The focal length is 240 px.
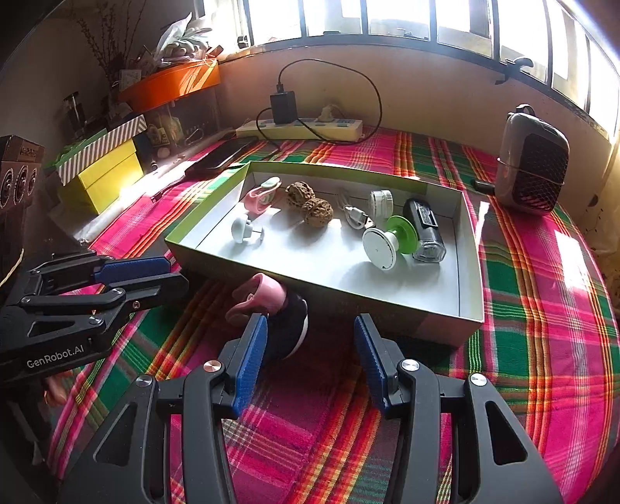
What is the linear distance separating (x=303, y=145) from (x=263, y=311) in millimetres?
337

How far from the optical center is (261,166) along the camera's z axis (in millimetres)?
265

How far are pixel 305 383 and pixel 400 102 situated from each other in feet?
1.72

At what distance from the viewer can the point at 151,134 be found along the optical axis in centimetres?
45.4

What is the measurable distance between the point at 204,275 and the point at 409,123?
492 mm

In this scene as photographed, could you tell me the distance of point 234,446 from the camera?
0.10 meters

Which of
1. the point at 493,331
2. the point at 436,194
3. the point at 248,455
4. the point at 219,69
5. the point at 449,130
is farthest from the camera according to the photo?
the point at 219,69

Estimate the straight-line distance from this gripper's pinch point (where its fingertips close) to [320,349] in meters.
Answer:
0.03

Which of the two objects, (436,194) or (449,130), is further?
(449,130)

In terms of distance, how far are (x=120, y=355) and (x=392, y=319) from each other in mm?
214

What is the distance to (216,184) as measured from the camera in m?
0.31

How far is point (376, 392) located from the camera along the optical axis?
7.5 cm

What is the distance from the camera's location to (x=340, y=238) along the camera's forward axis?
0.21 metres

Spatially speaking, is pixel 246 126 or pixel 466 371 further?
pixel 246 126

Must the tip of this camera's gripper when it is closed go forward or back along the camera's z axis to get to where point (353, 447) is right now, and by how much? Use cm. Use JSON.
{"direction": "back", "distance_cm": 2.8}

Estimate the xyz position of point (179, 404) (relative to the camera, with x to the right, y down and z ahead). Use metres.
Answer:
(-0.044, 0.049, 0.062)

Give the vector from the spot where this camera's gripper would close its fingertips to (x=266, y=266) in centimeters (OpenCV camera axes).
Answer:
(-3.6, -3.1, 6.6)

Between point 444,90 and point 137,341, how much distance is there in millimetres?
615

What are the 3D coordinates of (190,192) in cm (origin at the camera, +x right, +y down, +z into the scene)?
(-17.1, -9.9, 30.6)

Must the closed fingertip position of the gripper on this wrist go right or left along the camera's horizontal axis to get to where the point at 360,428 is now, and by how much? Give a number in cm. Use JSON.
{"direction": "right", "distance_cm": 2.9}

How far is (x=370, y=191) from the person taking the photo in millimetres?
237

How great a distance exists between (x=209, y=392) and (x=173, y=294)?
8.8cm

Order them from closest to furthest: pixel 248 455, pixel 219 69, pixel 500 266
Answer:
pixel 248 455 < pixel 500 266 < pixel 219 69

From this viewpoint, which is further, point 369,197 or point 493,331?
point 369,197

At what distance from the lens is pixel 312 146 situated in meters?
0.37

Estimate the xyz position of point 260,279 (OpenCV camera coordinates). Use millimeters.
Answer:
(-27, 11, 134)

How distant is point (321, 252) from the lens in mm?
201
